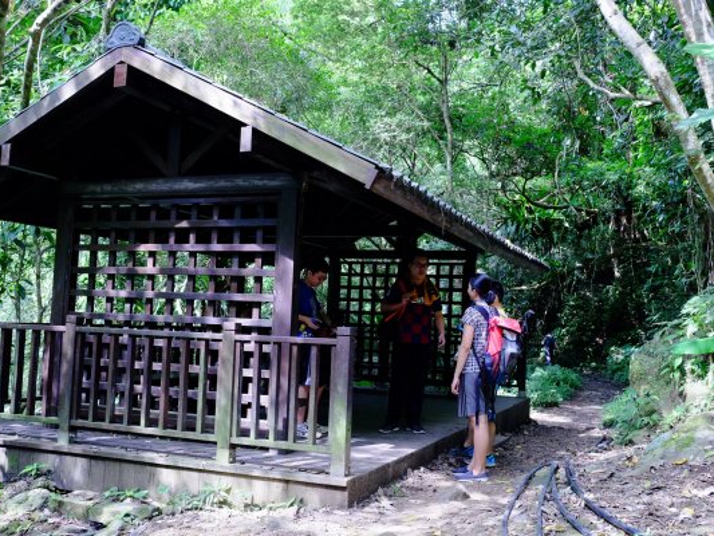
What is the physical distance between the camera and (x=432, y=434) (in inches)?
281

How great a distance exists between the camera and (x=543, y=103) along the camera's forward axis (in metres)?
15.1

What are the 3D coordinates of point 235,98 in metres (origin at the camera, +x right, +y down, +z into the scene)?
(-1.01, -1.41, 5.58)

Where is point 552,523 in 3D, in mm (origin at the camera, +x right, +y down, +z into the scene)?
(1319, 1720, 4514)

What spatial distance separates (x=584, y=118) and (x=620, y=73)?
4407 millimetres

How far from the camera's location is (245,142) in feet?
18.1

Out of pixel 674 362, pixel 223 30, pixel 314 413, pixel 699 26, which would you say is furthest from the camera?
pixel 223 30

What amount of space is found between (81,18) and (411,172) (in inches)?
309

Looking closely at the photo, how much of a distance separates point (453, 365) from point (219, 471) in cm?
595

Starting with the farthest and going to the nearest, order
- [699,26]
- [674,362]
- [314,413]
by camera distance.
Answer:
[674,362] → [699,26] → [314,413]

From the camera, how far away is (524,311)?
18.3 m

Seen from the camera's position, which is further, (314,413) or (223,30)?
(223,30)

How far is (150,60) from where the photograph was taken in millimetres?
5802

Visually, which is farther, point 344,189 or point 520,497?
point 344,189

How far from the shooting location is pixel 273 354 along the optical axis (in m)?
5.38

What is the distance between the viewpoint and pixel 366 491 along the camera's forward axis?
525 cm

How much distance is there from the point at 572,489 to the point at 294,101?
11.8m

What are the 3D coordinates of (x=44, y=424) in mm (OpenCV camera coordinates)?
(-3004, 1502, 6478)

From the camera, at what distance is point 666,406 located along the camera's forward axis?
307 inches

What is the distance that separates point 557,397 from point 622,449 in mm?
5421

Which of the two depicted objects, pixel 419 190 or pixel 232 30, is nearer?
pixel 419 190

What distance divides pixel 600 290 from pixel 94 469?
14.7m

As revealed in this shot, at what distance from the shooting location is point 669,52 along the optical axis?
8.57 m
